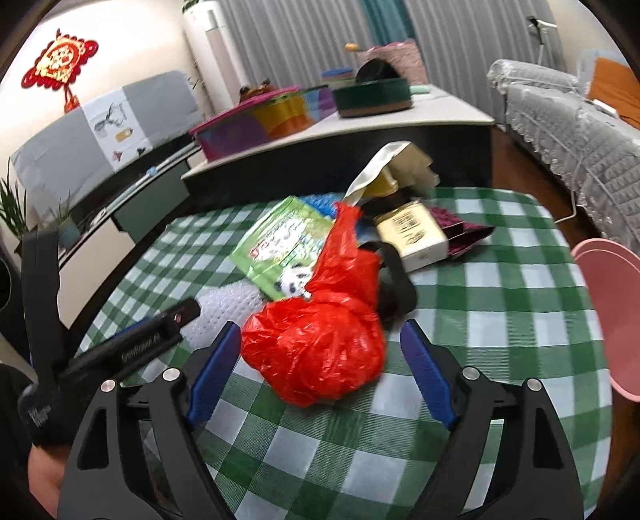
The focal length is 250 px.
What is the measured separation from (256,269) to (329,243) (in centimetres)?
8.5

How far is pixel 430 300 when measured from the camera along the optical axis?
7.30 inches

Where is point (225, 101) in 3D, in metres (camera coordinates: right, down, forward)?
(-0.771, -1.315, 1.584)

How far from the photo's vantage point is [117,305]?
0.33 meters

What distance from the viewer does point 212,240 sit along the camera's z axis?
0.39 metres

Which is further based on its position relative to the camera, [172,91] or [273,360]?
[172,91]

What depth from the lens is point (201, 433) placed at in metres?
0.14

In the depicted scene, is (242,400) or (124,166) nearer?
(242,400)

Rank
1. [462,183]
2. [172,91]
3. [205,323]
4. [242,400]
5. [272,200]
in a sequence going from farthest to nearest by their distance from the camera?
[172,91], [272,200], [462,183], [205,323], [242,400]

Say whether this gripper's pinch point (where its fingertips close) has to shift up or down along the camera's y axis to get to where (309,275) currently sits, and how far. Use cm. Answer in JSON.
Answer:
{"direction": "up", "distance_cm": 2.5}

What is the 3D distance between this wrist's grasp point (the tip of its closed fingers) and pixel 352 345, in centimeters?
2.0

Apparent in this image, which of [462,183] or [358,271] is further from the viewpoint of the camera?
[462,183]

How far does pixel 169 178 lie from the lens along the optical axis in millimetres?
1190

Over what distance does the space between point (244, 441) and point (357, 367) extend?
0.10m

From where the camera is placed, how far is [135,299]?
0.33m

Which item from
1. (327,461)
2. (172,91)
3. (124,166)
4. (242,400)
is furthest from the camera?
(172,91)

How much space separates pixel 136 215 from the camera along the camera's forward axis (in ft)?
3.36

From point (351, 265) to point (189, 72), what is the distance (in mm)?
2281

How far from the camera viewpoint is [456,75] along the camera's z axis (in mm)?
1305

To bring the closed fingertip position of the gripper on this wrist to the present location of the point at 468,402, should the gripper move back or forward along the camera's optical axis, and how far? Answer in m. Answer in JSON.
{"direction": "back", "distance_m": 0.070}

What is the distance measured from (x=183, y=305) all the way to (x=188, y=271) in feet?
0.63

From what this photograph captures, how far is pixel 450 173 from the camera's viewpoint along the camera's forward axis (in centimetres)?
28.7

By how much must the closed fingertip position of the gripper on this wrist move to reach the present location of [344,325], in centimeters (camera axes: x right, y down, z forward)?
(1.3, -0.1, 0.7)

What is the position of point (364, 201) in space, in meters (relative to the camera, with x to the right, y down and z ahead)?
(0.050, -0.068, 0.266)

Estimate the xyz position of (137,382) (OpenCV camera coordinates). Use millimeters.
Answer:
(-205, 135, 195)

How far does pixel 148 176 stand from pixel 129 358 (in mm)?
1485

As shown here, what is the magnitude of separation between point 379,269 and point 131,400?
164 mm
